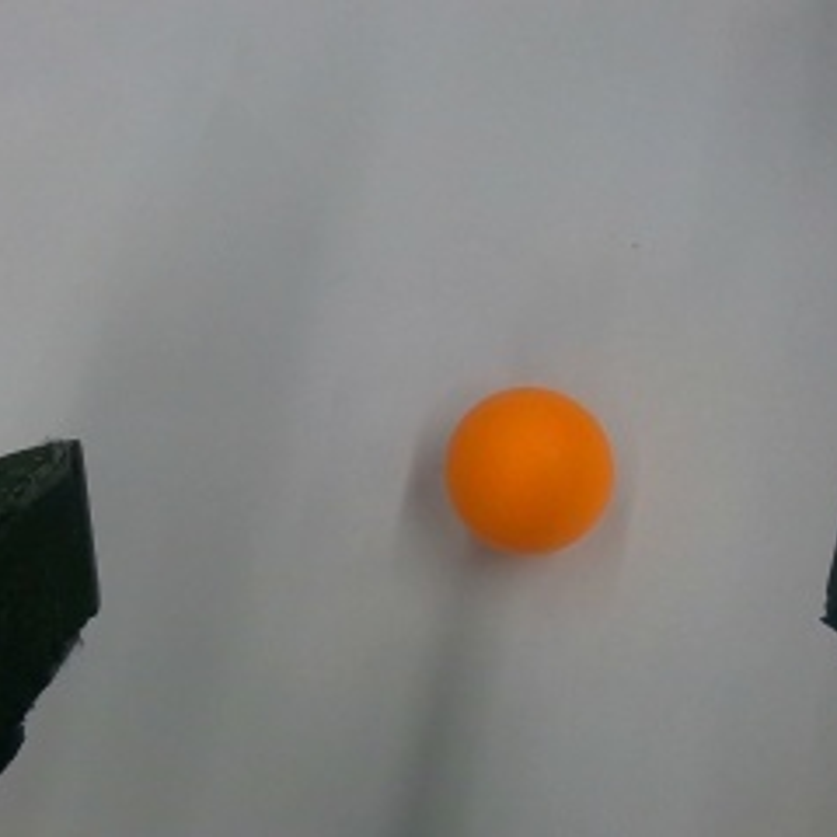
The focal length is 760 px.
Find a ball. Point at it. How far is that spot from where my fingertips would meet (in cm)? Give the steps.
Where the fingertips would meet: at (458, 468), depth ≈ 11.4 cm
Ball: at (531, 469), depth ≈ 16.9 cm
Ahead = object depth - fingertip depth = 16.9 - 11.4 = 5.5 cm
Right of the fingertips ≈ 2.1 cm
Down from the fingertips ≈ 0.4 cm
Total distance = sqrt(ahead^2 + right^2 + down^2) = sqrt(5.5^2 + 2.1^2 + 0.4^2) = 5.9 cm
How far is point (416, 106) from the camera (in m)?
0.241
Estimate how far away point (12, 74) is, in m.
0.267
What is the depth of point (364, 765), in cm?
19.3
